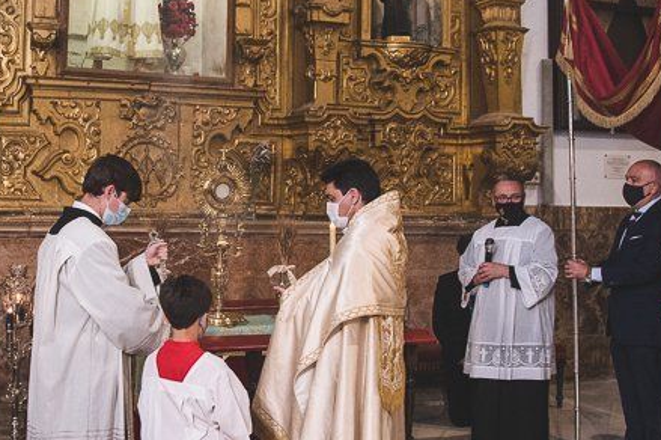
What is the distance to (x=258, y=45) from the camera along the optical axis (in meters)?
8.38

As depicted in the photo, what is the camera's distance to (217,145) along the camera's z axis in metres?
8.31

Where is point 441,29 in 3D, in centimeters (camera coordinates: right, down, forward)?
(107, -185, 931)

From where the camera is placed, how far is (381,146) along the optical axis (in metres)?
8.85

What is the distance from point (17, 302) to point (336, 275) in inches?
125

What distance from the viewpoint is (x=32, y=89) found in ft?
24.7

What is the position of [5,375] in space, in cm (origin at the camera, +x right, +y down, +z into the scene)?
(-252, 121, 718)

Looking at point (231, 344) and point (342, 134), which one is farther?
point (342, 134)

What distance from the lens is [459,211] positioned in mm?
9289

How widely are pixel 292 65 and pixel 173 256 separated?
2.13 m

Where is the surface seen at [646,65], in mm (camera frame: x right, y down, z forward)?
(1852, -914, 5800)

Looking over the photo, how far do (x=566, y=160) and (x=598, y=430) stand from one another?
316 cm

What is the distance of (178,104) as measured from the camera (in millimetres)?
8104

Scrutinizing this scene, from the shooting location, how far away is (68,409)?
3.76 m

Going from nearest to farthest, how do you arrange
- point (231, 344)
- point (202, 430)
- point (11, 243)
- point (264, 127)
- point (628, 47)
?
1. point (202, 430)
2. point (231, 344)
3. point (11, 243)
4. point (264, 127)
5. point (628, 47)

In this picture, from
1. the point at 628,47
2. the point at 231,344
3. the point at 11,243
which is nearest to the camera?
the point at 231,344

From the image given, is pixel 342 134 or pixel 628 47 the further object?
pixel 628 47

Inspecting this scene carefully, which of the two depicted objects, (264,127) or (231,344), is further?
(264,127)

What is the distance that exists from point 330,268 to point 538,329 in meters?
2.74

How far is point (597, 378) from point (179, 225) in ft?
15.2

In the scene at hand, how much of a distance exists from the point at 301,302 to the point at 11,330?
116 inches

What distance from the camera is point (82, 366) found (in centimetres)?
379

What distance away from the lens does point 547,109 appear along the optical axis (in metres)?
9.90
